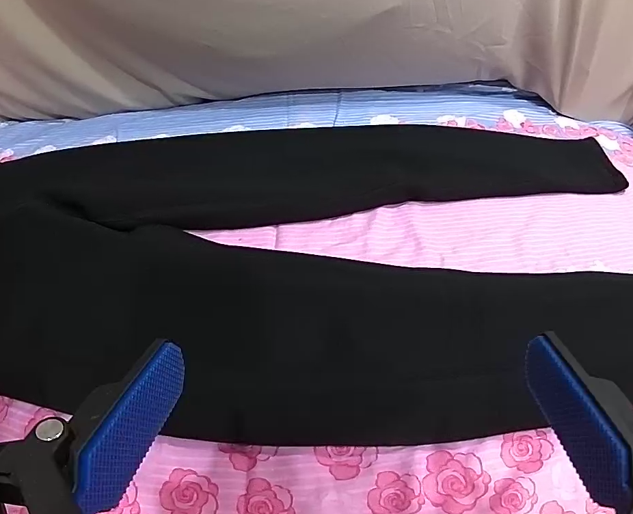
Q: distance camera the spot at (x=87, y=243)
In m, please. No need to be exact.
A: That's 0.31 m.
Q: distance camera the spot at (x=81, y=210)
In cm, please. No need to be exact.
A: Somewhere near 33 cm.
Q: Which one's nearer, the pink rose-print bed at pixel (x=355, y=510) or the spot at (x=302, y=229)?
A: It looks like the pink rose-print bed at pixel (x=355, y=510) is nearer.
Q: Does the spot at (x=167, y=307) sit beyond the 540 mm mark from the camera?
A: No.
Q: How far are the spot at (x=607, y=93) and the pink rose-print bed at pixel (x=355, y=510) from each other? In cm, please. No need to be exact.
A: Roughly 65 cm.
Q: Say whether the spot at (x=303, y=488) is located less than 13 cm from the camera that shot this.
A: No.
